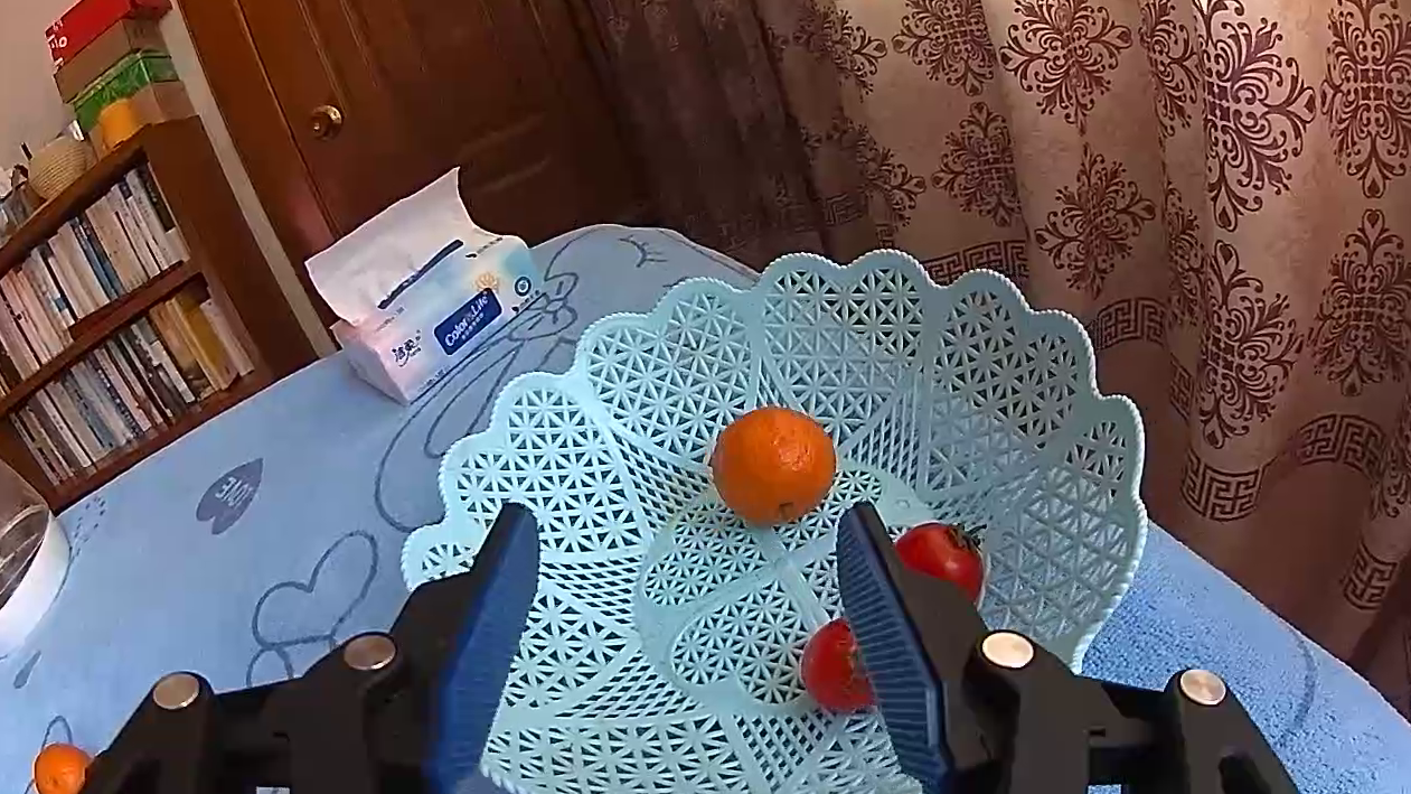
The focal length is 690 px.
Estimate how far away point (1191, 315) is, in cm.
43.6
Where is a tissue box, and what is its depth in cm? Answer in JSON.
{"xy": [462, 297], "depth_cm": 41.9}
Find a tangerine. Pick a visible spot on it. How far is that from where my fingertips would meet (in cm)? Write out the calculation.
Where the fingertips would meet: pixel (686, 535), depth ≈ 12.9 cm
Tangerine: pixel (773, 464), depth ≈ 21.8 cm
Forward = object depth − fingertip depth = 21.8 − 12.9 = 8.9 cm
Right of the fingertips ≈ 2.9 cm
Down from the fingertips ≈ 0.1 cm
Total distance = √(forward² + right² + down²) = √(8.9² + 2.9² + 0.1²) = 9.4 cm
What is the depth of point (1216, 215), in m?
0.309
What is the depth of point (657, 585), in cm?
22.7
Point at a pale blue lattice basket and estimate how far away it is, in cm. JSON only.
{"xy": [661, 717], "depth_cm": 17.7}
